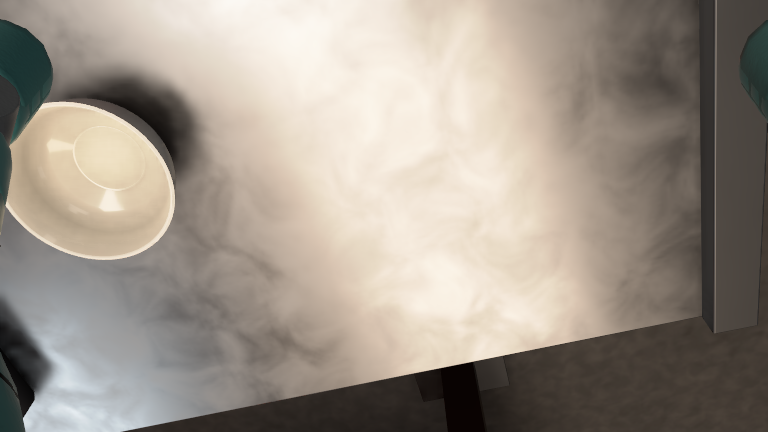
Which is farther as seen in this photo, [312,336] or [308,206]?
[312,336]

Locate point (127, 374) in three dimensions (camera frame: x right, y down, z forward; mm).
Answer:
(-259, 160, 622)

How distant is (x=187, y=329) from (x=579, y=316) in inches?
14.76

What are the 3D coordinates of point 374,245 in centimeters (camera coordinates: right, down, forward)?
(-0.8, 2.6, 54.5)

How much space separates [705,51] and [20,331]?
0.643m

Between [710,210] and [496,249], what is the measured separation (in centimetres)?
17.7

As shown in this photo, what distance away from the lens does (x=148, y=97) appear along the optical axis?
476mm

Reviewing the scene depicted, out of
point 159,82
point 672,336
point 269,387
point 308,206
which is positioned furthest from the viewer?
point 672,336

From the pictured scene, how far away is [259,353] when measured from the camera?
23.97 inches

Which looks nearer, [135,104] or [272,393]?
[135,104]

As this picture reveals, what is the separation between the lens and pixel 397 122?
48.7cm

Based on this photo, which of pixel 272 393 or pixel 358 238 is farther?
pixel 272 393

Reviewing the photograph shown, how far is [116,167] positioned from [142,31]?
0.114 m

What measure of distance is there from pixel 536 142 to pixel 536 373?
1.450 m

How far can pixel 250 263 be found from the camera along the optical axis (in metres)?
0.554

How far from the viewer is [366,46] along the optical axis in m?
0.457

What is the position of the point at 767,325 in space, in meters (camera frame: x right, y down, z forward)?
(1.070, 0.305, 1.722)

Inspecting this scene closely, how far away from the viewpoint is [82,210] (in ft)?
1.653

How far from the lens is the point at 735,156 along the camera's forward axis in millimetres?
476

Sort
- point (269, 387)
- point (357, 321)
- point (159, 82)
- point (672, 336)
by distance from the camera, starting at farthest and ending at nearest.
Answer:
point (672, 336) → point (269, 387) → point (357, 321) → point (159, 82)

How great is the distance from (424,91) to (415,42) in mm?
38

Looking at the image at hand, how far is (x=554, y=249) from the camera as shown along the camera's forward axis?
548 mm

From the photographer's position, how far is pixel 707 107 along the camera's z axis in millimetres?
467
